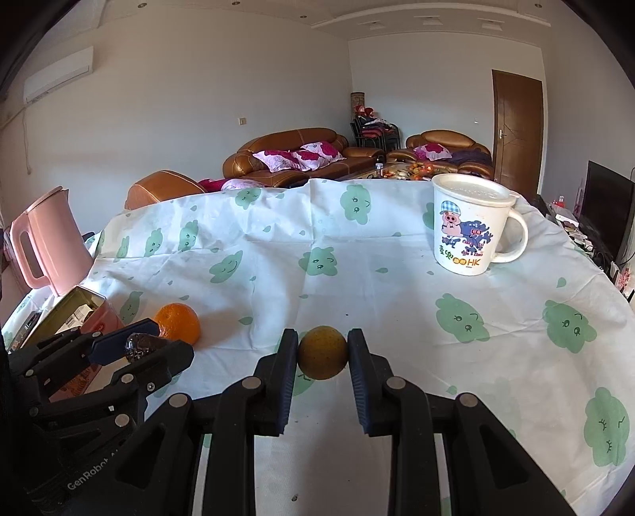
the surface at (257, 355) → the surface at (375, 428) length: 140 millimetres
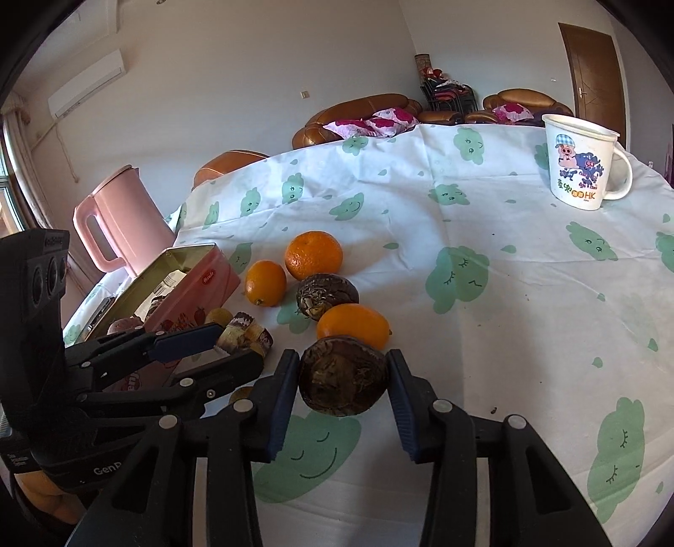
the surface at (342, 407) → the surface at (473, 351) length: 78 millimetres
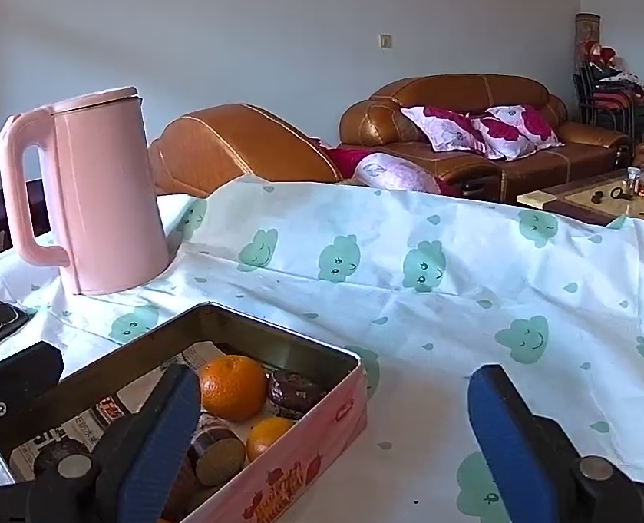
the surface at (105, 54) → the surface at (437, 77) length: 2100 millimetres
